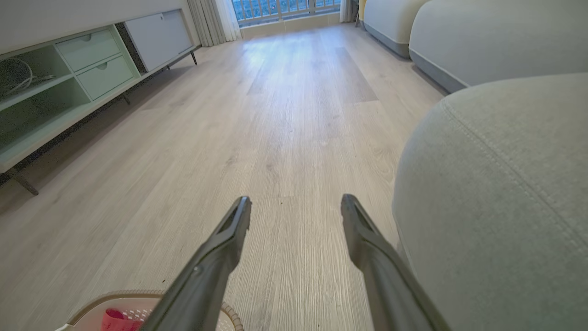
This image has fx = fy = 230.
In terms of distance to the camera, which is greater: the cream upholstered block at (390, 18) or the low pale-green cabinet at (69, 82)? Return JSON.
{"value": "cream upholstered block"}
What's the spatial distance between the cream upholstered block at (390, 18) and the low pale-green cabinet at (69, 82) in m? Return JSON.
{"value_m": 2.000}
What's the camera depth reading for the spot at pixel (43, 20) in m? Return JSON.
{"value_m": 1.251}
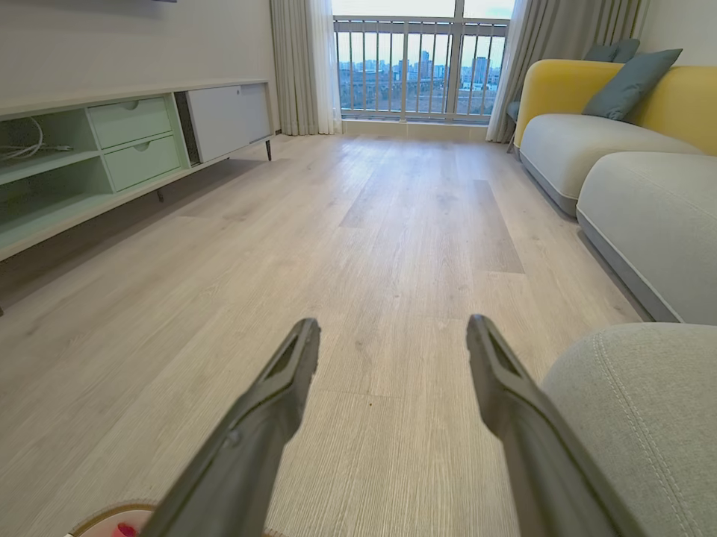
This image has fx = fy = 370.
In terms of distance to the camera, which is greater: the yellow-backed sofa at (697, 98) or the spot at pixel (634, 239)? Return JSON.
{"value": "yellow-backed sofa at (697, 98)"}
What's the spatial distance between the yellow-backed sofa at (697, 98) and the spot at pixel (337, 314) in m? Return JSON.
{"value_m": 2.000}
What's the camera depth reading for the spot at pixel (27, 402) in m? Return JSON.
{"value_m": 0.836}
